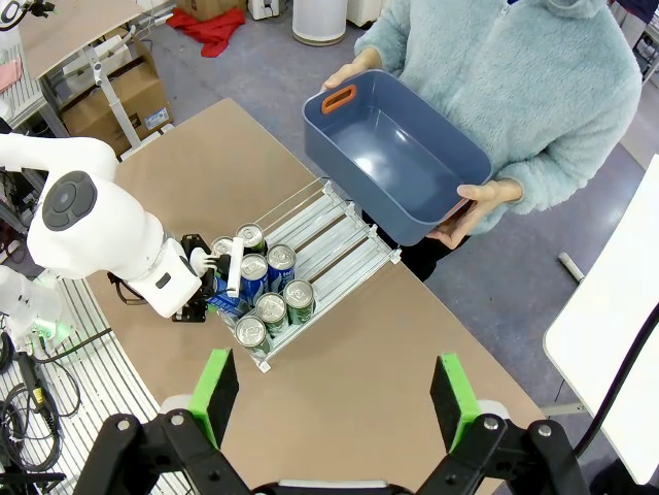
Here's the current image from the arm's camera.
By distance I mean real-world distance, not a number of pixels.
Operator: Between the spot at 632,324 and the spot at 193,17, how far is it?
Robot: 3369 mm
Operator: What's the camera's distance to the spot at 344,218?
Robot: 842 mm
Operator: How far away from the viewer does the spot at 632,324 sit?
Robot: 779 mm
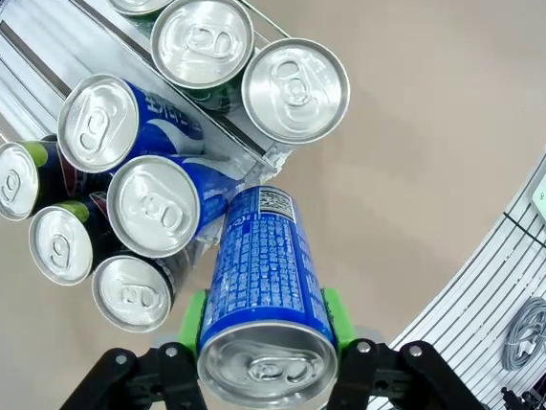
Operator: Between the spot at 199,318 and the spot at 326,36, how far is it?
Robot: 268 mm
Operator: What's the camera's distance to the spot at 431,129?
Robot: 305 mm
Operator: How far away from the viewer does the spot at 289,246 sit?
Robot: 146 mm
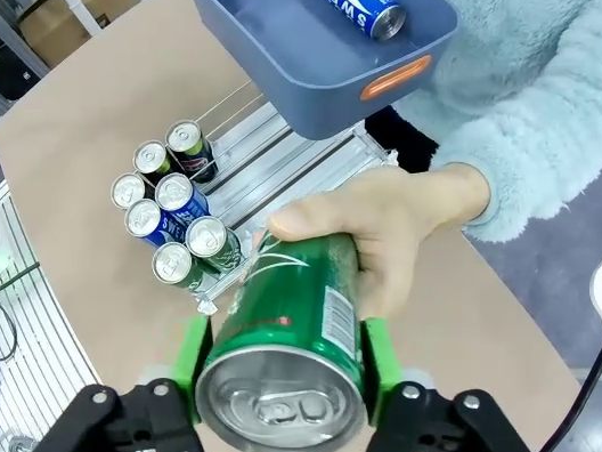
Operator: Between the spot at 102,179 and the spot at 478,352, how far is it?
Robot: 697 mm
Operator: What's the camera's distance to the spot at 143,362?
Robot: 590 mm
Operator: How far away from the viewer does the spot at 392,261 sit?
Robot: 223 mm
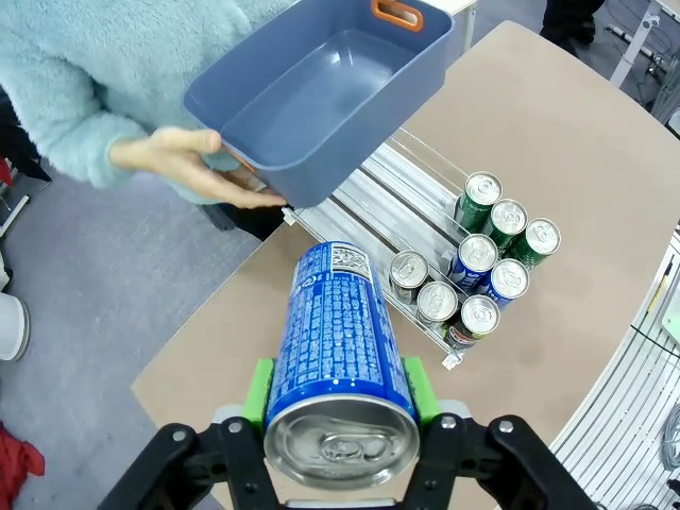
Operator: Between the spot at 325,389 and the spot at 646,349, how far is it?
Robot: 873 mm
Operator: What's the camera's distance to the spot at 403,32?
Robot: 435 mm
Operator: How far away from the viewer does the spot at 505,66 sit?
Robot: 718 mm
